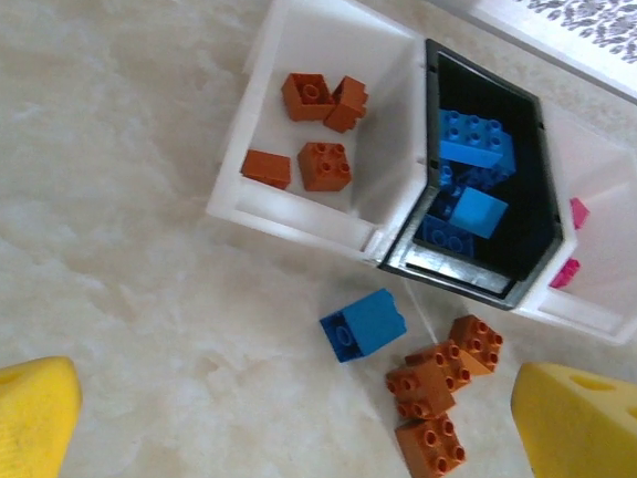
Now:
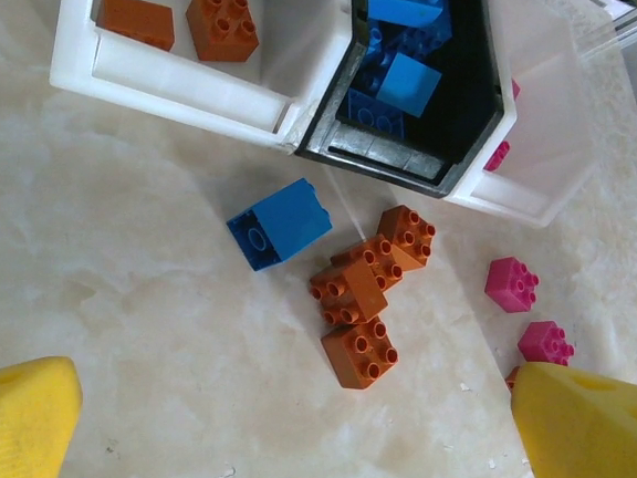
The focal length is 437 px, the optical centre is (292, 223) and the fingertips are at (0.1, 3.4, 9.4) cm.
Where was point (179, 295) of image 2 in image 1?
[279, 377]
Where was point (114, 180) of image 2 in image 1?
[239, 282]
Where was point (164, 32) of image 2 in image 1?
[284, 175]
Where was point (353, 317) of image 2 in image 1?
[423, 412]
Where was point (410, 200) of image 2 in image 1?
[480, 311]
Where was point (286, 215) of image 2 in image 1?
[369, 317]
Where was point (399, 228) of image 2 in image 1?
[468, 335]
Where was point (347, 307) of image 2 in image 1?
[419, 402]
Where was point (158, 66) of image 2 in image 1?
[279, 202]
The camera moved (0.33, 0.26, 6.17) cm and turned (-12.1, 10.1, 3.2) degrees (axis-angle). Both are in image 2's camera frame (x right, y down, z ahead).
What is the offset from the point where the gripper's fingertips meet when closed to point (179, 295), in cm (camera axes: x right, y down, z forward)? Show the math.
In image 1: (279, 377)
Lens distortion: small
Without the rotation = (279, 377) rotated by (12.1, -10.1, -3.2) degrees = (209, 283)
Shift in x = 209 - 179 = 30 px
Pixels from centre = 209 - 292 = -83 px
Depth = (focal length * move right - pixels from centre * move ahead) / shift = (437 * 0.33 - (-83) * 6.17) / 30 = (144.21 - (-512.11)) / 30 = 656.32 / 30 = 21.9 cm
Right of the camera = (x - centre x) * depth / focal length = (179 - 292) * 21.9 / 437 = -5.7 cm
Down from the camera = (y - centre y) * depth / focal length = (295 - 223) * 21.9 / 437 = 3.6 cm
From the fingertips = (right, down, depth) - fingertips = (-5.7, 3.6, 21.9) - (0.1, 3.4, 9.4) = (-5.8, 0.2, 12.5) cm
Between the fingers? no
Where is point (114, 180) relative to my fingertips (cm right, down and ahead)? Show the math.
In image 1: (239, 282)
Lens distortion: small
Without the rotation = (239, 282) rotated by (12.1, -10.1, -3.2) degrees = (160, 195)
Shift in x = 160 - 114 = 46 px
Pixels from centre = 160 - 292 = -132 px
Depth = (focal length * move right - pixels from centre * move ahead) / shift = (437 * 0.33 - (-132) * 6.17) / 46 = (144.21 - (-814.44)) / 46 = 958.65 / 46 = 20.8 cm
Right of the camera = (x - centre x) * depth / focal length = (114 - 292) * 20.8 / 437 = -8.5 cm
Down from the camera = (y - centre y) * depth / focal length = (180 - 223) * 20.8 / 437 = -2.0 cm
From the fingertips = (right, down, depth) - fingertips = (-8.5, -2.0, 20.8) - (0.1, 3.4, 9.4) = (-8.6, -5.4, 11.4) cm
Between the fingers? no
